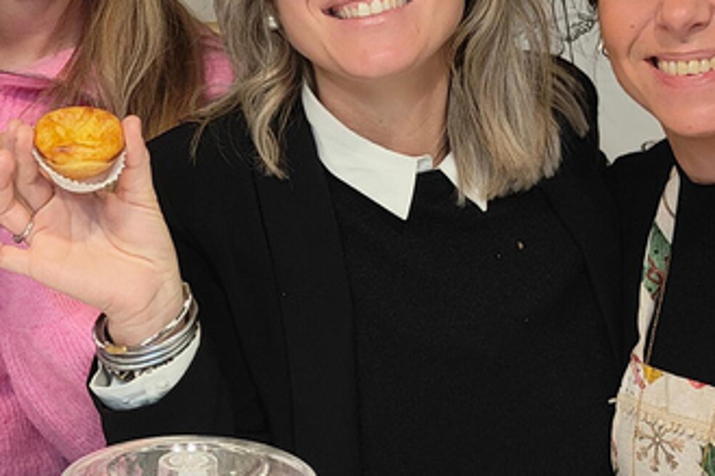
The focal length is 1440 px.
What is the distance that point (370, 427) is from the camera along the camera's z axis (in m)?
1.84

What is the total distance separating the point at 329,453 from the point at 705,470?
17.1 inches

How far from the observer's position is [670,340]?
1797 mm

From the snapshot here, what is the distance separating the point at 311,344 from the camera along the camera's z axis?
1802mm

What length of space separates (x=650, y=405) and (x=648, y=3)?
480 millimetres

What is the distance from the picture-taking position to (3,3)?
2126mm

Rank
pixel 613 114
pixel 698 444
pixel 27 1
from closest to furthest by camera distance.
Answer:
pixel 698 444 → pixel 27 1 → pixel 613 114

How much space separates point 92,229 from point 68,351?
1.01 feet

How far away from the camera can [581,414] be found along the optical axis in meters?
1.87

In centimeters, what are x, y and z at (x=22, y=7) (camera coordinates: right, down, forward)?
(-50, -35, 213)

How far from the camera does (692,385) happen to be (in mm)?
1741

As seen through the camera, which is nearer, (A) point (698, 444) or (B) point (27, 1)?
(A) point (698, 444)

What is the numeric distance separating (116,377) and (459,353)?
461mm

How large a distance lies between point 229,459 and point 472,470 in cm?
76

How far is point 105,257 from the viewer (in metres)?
1.56

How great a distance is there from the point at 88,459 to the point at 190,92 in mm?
1073

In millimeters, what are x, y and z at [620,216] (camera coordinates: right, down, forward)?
(348, -30, 1984)

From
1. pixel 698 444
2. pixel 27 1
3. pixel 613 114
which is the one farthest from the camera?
pixel 613 114

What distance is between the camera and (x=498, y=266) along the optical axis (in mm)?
1897

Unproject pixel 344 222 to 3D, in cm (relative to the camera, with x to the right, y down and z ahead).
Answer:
(-2, -2, 189)

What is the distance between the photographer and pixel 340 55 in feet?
6.00

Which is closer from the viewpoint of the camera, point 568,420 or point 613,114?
point 568,420

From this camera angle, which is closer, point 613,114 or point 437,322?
point 437,322
